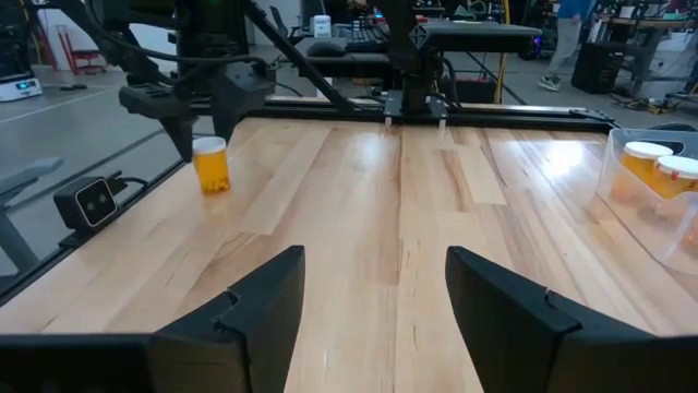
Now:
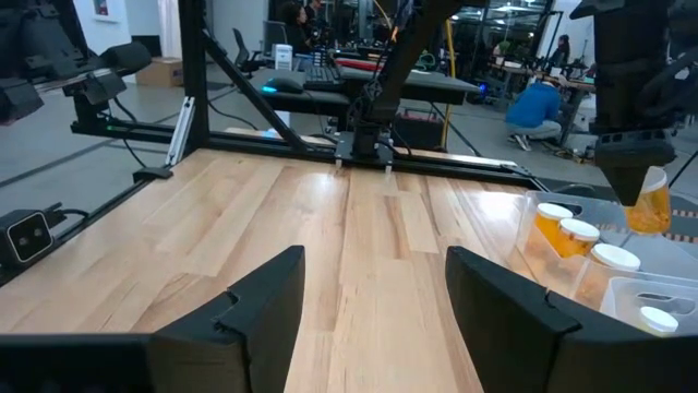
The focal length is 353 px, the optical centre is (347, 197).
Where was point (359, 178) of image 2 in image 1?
[411, 135]
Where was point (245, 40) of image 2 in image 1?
[283, 18]
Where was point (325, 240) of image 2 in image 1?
[380, 197]
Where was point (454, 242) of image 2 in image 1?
[523, 193]
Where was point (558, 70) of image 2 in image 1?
[631, 9]
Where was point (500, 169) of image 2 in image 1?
[569, 115]
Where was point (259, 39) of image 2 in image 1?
[296, 15]
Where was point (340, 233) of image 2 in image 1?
[396, 188]
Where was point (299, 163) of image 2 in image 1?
[347, 124]
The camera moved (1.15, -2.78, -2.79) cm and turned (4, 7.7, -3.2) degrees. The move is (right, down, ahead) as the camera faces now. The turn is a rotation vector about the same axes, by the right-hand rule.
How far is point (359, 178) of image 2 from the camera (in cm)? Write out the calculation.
Match in image 1: (411, 135)
Lens distortion: small
Without the rotation = (411, 135) rotated by (-4, -7.7, 3.2) degrees = (365, 163)
Disparity in y = 163 - 178 = -15 px
Pixels from centre = 163 - 197 = -34 px
Depth = (focal length * move down - pixels from centre * move ahead) / disparity = (353 * (-2.78) - (-34) * (-2.79)) / (-15) = (-981.34 - 94.86) / (-15) = -1076.2 / (-15) = 71.7 cm
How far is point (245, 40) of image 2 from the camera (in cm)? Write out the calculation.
Match in image 1: (283, 18)
Lens distortion: small
Without the rotation = (283, 18) rotated by (-4, -7.7, 3.2) degrees = (245, 38)
Disparity in y = 38 - 40 = -2 px, too small to triangulate
Depth: about 491.2 cm
